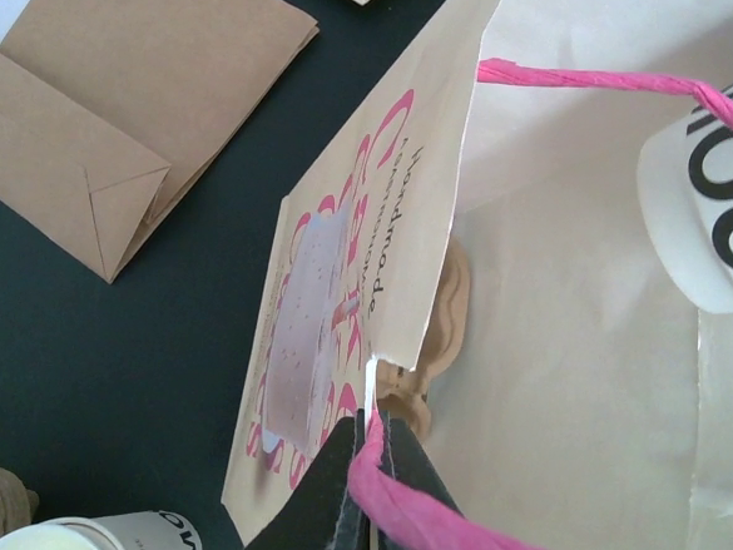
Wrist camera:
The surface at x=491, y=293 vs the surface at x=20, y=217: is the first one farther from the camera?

No

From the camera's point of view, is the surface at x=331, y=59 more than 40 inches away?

No

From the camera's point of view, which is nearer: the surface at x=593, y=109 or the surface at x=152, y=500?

The surface at x=593, y=109

